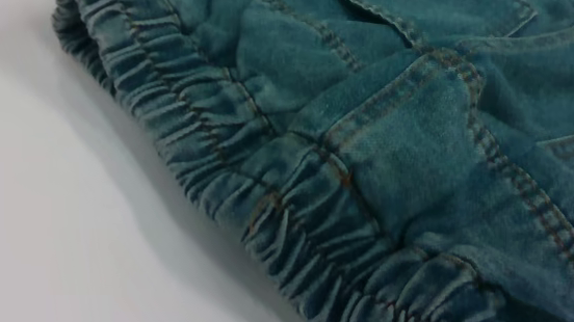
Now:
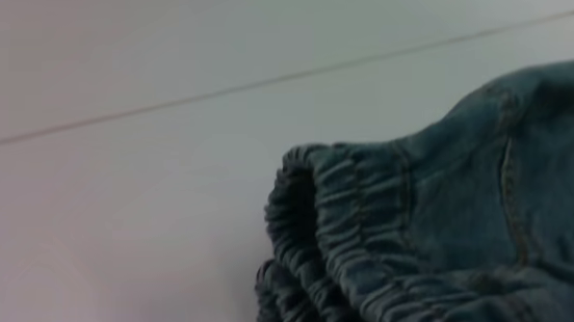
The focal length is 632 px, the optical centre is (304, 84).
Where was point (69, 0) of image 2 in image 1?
out of view
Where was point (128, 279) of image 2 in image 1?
out of view
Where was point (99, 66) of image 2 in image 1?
out of view
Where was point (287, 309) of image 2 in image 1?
[87, 4]
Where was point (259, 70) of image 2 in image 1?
out of view
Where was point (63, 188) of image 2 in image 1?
out of view
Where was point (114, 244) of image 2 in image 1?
out of view
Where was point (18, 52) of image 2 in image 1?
out of view
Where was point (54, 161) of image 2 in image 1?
out of view
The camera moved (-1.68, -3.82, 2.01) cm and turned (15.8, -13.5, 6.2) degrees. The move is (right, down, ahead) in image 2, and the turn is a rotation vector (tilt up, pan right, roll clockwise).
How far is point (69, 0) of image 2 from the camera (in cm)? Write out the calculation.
In image 1: out of view, so can't triangulate
Depth ~ 58.9 cm
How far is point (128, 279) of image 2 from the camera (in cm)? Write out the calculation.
In image 1: out of view, so can't triangulate
Depth ~ 28.4 cm
